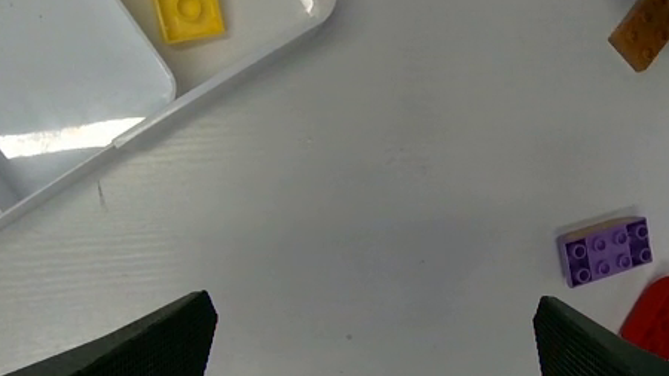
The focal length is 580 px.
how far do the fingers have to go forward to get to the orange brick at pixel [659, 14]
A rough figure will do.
~27 centimetres
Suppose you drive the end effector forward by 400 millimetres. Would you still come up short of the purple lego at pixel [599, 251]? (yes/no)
No
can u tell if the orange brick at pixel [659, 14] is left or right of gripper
Right
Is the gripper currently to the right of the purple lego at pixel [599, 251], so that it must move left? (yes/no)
No
